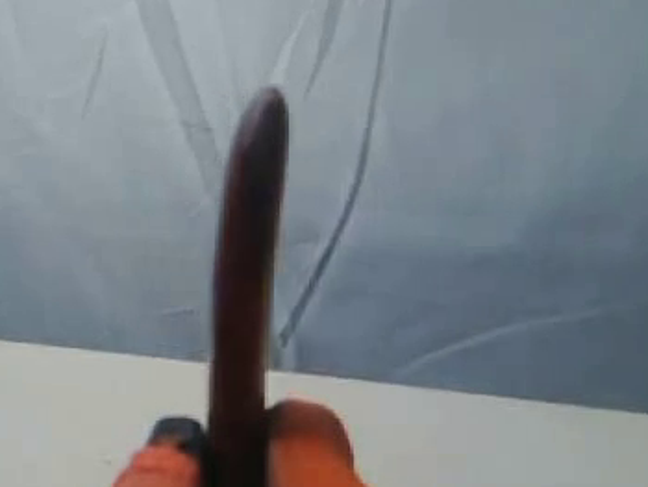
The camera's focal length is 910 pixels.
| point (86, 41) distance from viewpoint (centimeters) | 57.0 |
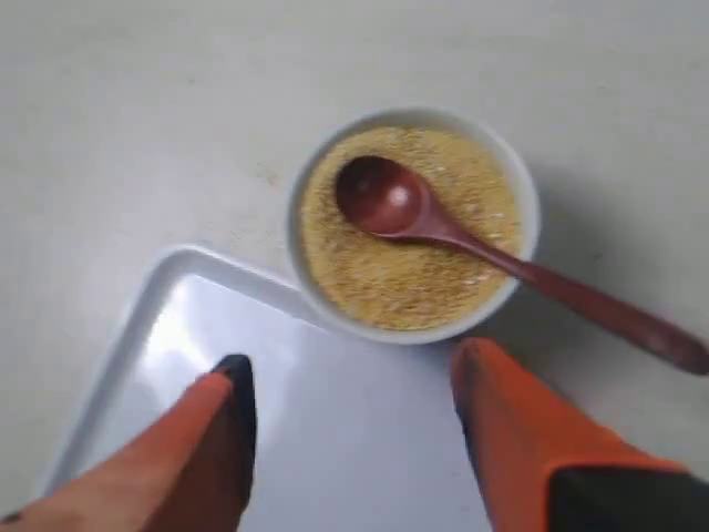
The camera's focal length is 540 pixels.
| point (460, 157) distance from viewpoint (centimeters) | 27.4 |
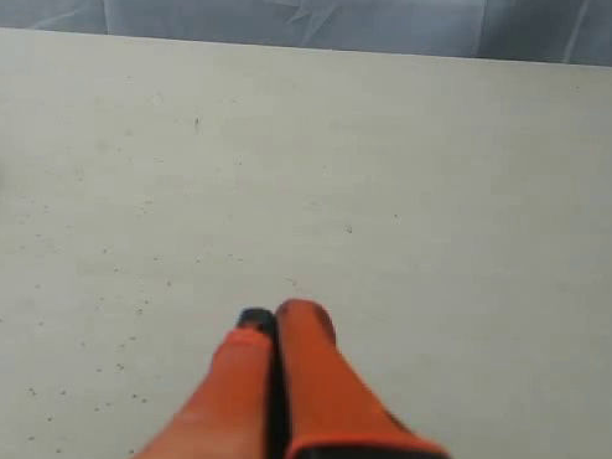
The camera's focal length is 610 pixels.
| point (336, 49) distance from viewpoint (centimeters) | 78.6 |
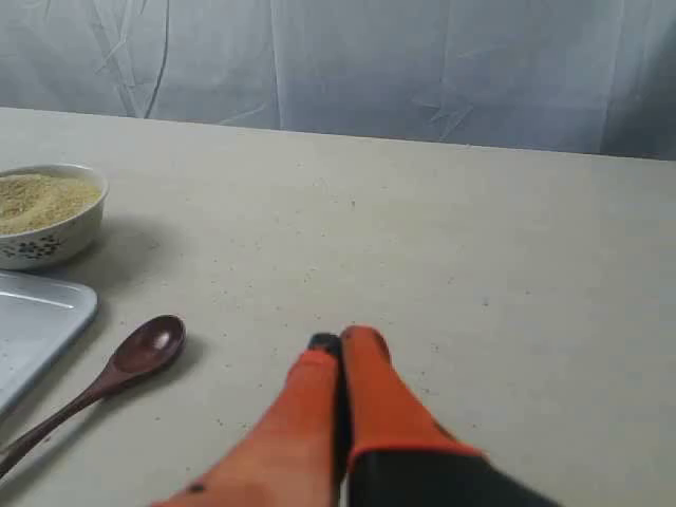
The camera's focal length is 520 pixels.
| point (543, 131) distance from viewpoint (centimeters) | 75.7 |
